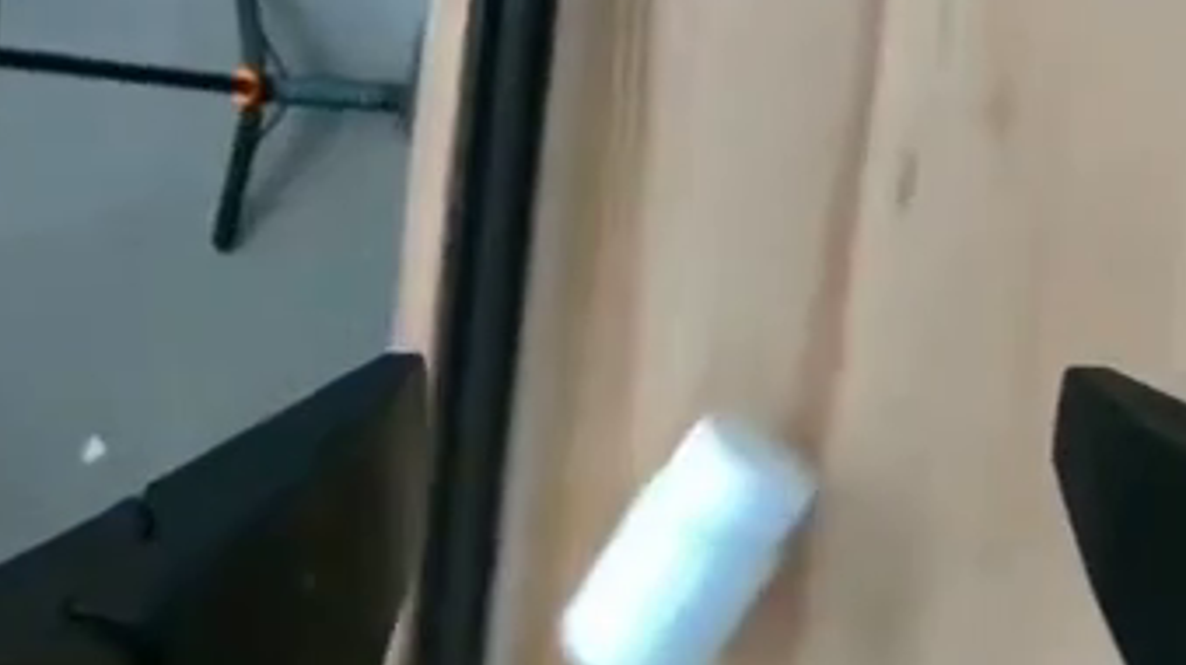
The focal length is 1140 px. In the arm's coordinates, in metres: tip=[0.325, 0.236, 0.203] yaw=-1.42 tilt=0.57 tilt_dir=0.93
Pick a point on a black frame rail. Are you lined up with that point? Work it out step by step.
Black frame rail: at (484, 187)
Going straight down, the gripper lands at: (1018, 331)
Error right in the image ≈ -0.151 m
Error up in the image ≈ 0.040 m
Image right, in the arm's axes = (cos(yaw), sin(yaw)) = (cos(-1.42), sin(-1.42)) = (0.150, -0.989)
Image up, in the arm's axes = (-sin(yaw), cos(yaw)) = (0.989, 0.150)
Move = error right × image right + error up × image up = -0.151 × (0.150, -0.989) + 0.040 × (0.989, 0.150) = (0.017, 0.155) m
Target = tip + move = (0.325, 0.236) + (0.017, 0.155) = (0.342, 0.391) m
Length of the move = √(0.017² + 0.155²) = 0.156 m
Lined up (within 0.02 m)? 0.156 ≥ 0.02, so no
